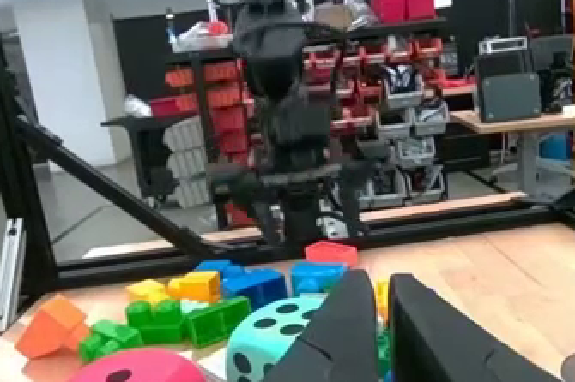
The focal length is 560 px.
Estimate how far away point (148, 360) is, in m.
0.361
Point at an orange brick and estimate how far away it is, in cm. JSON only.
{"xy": [57, 317], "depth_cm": 54.4}
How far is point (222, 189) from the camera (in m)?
0.509
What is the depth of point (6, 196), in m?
0.706
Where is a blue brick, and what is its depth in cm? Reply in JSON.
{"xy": [263, 285], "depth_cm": 61.4}
